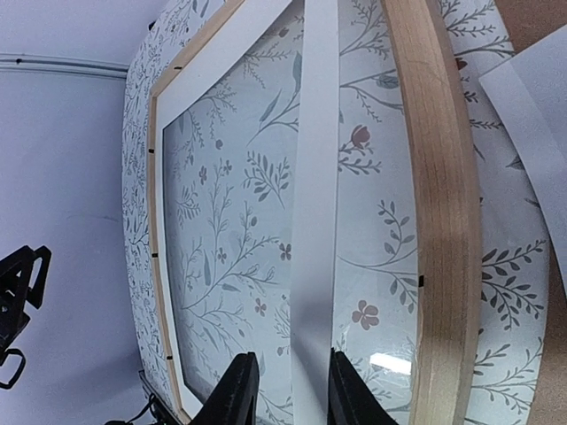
How far is the wooden rail at pixel (443, 222) from point (132, 235) (cm)? A rough figure will do.
54

Estimate depth: the wooden rail at pixel (443, 222). I need it in cm. A rough figure will do.
10

Depth of point (471, 391) from the viewer (cm)? A rough figure will do.
10

I need to know which is nearer the camera, point (48, 379) or point (115, 381).
point (48, 379)

Please tell me whether point (132, 235) or point (343, 257) is farther from the camera.
point (132, 235)

More than 78 centimeters between the camera and point (101, 122)? (Y/N)
N

